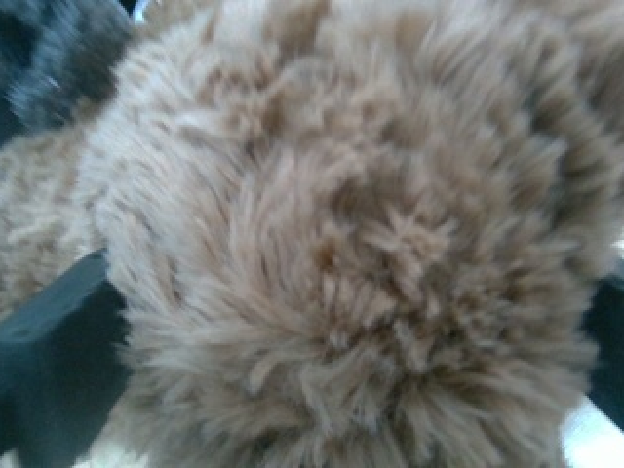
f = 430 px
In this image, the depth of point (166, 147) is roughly 7cm.
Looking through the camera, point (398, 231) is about 6cm away.
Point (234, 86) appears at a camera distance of 7cm.
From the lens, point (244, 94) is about 7cm away.
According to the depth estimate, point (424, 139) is 6cm from the camera.
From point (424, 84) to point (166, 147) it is 4cm.
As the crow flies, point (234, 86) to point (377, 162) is 3cm.
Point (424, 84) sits 7cm from the camera.
